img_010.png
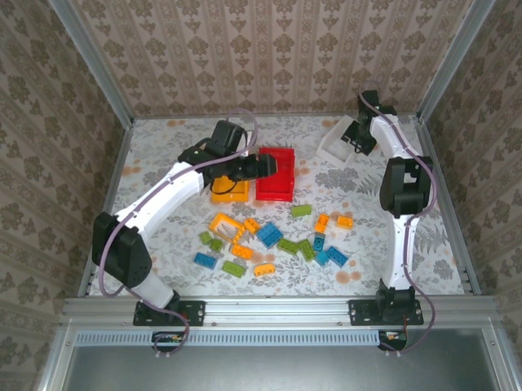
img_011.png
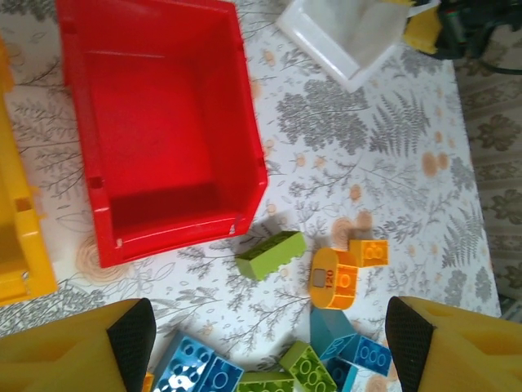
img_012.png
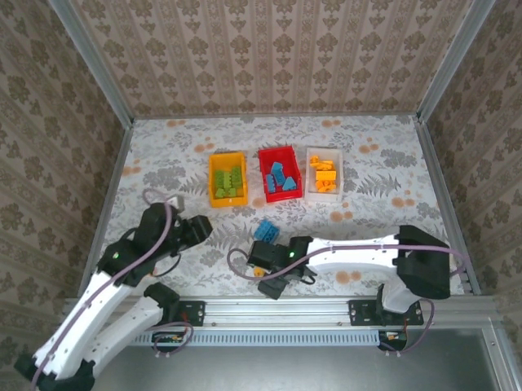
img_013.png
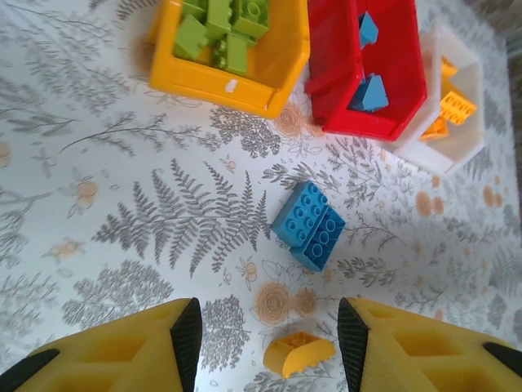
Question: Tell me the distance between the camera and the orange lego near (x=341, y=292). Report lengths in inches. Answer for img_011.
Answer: 12.8 inches

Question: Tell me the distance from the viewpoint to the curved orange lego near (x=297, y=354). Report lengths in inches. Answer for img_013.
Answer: 11.1 inches

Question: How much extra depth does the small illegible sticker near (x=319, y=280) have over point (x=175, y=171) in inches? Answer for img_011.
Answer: 2.1 inches

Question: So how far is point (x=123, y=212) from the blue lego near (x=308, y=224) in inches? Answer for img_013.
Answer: 6.8 inches

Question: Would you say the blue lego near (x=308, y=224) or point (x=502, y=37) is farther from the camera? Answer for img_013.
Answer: point (x=502, y=37)

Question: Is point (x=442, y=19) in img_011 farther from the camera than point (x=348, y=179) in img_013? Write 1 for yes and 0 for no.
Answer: 0

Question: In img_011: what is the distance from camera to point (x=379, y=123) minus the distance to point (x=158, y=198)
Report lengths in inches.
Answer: 6.6 inches

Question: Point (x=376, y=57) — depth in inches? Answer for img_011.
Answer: 13.7 inches

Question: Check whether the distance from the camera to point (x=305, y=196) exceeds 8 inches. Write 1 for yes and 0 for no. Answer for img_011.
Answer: 1

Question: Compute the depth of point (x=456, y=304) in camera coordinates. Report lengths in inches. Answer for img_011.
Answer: 19.8 inches

